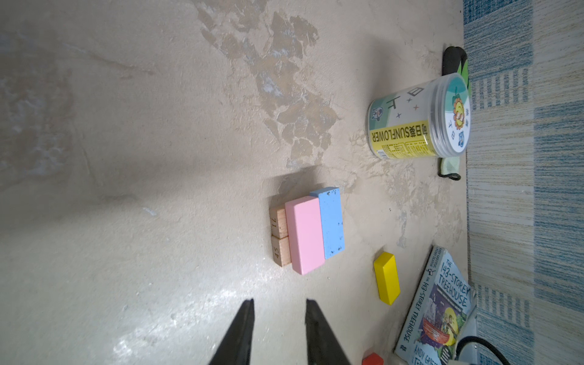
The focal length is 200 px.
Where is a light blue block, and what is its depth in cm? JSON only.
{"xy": [329, 194], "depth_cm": 19.7}
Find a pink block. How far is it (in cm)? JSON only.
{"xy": [303, 209], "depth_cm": 17.9}
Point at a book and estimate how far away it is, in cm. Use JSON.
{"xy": [443, 304], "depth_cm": 36.8}
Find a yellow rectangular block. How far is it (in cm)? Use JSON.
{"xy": [384, 265], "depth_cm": 27.9}
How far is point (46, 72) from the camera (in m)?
0.11
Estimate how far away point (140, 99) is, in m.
0.14
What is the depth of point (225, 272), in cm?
17.3
